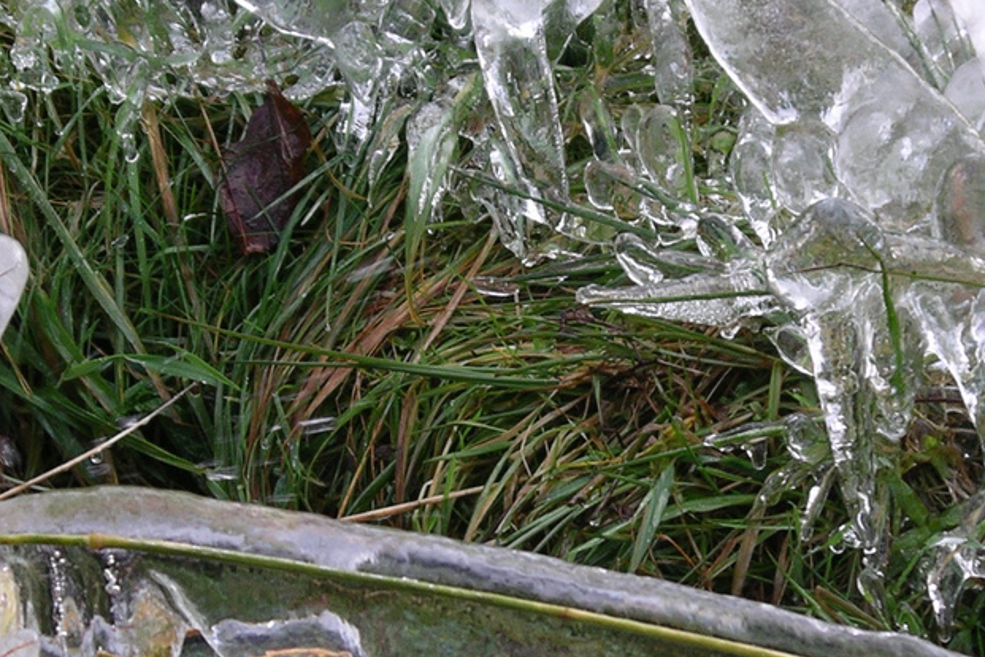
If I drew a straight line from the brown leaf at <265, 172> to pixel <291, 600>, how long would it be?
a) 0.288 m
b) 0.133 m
a)
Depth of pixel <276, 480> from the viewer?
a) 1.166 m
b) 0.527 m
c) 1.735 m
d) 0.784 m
d)
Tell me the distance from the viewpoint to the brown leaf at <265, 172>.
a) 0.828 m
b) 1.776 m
a)
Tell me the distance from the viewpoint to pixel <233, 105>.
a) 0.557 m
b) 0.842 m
b)
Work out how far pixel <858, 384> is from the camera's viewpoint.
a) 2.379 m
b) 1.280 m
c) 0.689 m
c)
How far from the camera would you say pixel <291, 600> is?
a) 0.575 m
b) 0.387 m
a)
